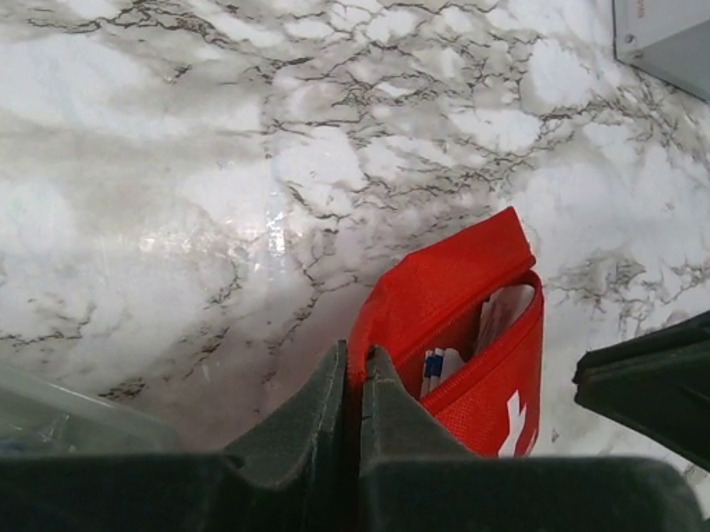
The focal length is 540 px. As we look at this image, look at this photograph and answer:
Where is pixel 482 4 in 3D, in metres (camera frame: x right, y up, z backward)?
(0.072, 0.147, -0.308)

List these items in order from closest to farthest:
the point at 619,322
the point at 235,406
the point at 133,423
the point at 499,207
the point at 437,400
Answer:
the point at 437,400
the point at 133,423
the point at 235,406
the point at 499,207
the point at 619,322

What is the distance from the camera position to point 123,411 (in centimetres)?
18.8

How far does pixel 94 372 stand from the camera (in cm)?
18.4

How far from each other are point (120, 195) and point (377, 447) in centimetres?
15.1

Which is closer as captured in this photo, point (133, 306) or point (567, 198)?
point (133, 306)

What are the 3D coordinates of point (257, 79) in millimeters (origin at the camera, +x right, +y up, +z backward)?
(-39, 76, -226)

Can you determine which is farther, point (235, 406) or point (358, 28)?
point (358, 28)

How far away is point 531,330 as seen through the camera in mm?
203

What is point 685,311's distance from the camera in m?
0.418

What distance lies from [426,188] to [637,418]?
142 mm

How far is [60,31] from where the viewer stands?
7.40 inches

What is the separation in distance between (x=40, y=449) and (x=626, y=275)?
35.6 cm

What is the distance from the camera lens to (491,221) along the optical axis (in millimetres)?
243

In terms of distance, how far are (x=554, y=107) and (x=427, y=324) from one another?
8.66 inches

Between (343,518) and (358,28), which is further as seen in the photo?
(358,28)

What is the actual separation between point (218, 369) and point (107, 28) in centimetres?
12.7

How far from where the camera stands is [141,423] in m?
0.190

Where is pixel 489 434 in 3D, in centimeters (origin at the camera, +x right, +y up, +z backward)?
(4.6, -5.7, -17.9)

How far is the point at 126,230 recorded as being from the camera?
0.194 meters

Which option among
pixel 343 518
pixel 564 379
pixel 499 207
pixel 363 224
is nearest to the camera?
pixel 343 518

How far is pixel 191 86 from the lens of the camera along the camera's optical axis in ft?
0.692

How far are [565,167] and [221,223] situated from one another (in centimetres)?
22.9
